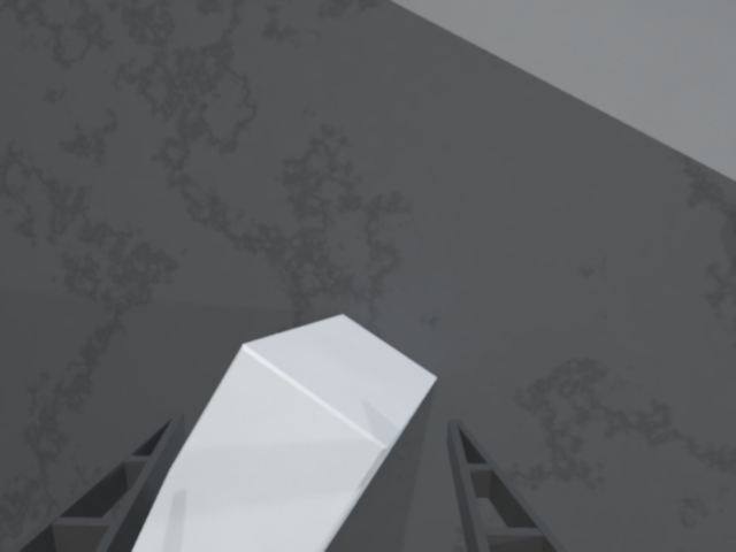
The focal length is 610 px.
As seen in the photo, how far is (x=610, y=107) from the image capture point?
204 mm

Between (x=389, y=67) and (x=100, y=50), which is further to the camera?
(x=100, y=50)

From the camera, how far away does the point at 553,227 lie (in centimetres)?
20.8

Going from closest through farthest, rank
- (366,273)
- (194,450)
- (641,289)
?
1. (194,450)
2. (641,289)
3. (366,273)

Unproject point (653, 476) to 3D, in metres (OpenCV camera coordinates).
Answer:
(0.095, 0.067, 0.203)

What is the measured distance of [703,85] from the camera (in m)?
0.20

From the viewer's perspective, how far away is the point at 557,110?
0.21 meters

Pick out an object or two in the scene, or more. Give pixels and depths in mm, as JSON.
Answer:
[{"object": "box", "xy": [286, 443], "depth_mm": 142}]

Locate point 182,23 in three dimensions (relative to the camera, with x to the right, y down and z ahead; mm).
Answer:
(-74, -100, 241)

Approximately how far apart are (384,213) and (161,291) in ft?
0.32

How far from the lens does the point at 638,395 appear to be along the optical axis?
20.3 centimetres

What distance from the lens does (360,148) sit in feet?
0.74

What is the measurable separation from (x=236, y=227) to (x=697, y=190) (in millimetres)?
164

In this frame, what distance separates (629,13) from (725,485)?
0.519ft

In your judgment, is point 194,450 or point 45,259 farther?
point 45,259

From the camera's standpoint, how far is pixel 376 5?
0.727 feet

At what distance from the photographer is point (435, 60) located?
21.7 cm

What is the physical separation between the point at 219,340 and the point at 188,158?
7.4 centimetres
